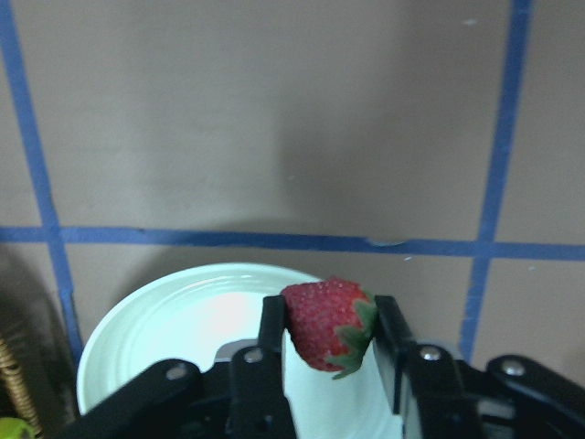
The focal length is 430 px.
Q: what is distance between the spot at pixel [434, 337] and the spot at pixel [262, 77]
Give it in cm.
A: approximately 18.2 cm
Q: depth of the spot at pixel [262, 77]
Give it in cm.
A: approximately 21.5 cm
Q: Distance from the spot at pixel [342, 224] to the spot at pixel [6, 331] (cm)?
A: approximately 21.5 cm
